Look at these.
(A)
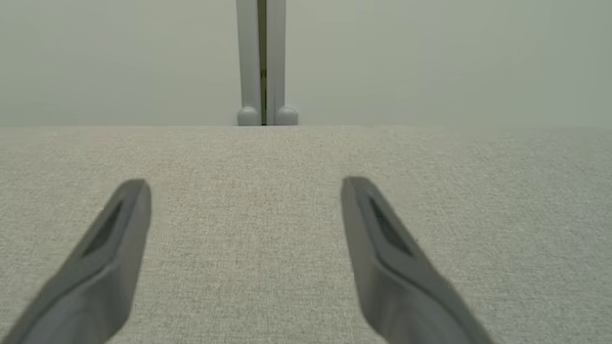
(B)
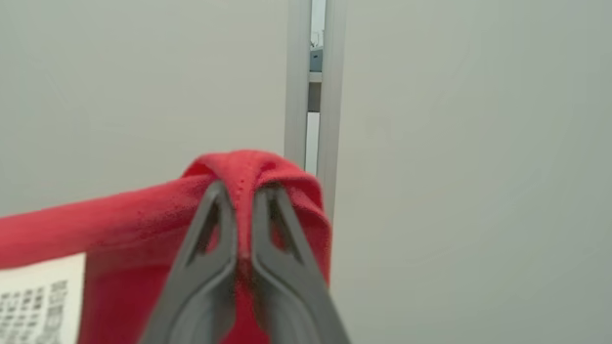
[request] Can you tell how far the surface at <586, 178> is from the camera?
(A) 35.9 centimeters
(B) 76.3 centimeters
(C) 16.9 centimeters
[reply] B
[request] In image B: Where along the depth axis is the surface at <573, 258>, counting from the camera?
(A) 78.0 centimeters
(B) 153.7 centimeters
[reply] A
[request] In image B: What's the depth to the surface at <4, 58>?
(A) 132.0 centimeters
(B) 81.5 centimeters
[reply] B
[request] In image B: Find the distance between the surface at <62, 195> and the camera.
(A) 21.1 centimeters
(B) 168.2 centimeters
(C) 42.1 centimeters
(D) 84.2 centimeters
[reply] D
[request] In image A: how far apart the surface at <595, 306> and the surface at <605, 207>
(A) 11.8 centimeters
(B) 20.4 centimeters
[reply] A
